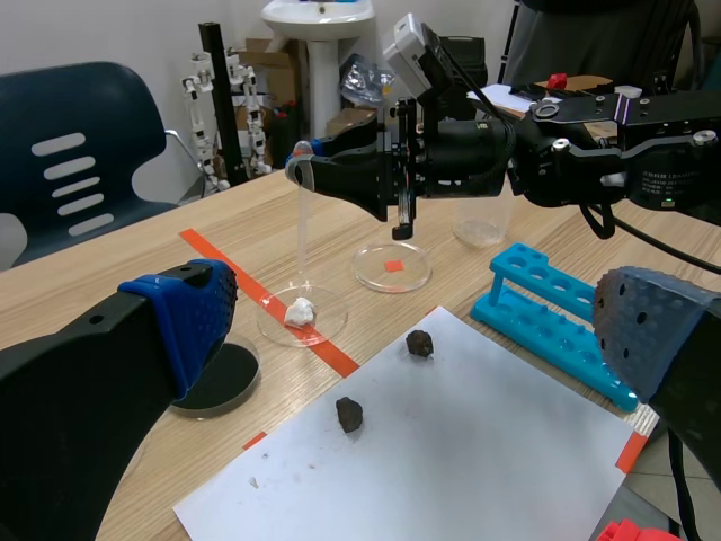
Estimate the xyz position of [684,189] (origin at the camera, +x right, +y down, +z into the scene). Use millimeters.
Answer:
(196, -55, 269)

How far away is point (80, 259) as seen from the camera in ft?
1.716

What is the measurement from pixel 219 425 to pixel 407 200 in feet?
0.764

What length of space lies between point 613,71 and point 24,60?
159.9 cm

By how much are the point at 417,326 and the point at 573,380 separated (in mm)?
151

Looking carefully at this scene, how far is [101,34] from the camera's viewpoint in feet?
4.360

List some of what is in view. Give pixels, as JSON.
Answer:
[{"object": "clear dish", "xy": [329, 329]}]

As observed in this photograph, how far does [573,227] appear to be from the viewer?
23.75 inches

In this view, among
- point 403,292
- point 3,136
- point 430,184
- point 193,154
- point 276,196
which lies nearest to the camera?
point 430,184

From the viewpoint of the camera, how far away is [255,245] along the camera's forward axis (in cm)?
55.6

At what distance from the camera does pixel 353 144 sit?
1.147 feet

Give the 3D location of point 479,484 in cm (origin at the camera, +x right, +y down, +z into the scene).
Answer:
(8.4, 15.0, 32.2)

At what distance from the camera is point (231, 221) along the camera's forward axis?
0.598 meters

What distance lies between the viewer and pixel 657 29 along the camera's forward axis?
116.5 centimetres

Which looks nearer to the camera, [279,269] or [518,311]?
[518,311]

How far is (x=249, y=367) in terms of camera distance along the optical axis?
1.294ft

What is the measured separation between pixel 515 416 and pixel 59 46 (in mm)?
1519

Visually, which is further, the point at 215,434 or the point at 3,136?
the point at 3,136
